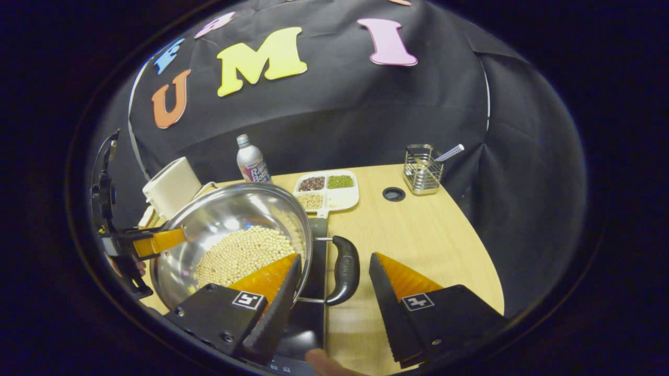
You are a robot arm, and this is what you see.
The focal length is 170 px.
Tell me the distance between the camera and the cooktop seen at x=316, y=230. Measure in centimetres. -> 26.3
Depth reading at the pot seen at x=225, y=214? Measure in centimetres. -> 25.3
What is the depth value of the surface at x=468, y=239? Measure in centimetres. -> 23.1
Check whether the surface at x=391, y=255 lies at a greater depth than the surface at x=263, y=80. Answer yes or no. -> No.
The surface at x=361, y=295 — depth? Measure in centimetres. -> 19.1
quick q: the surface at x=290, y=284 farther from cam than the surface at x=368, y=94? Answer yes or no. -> No.
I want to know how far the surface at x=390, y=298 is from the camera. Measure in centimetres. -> 8.2
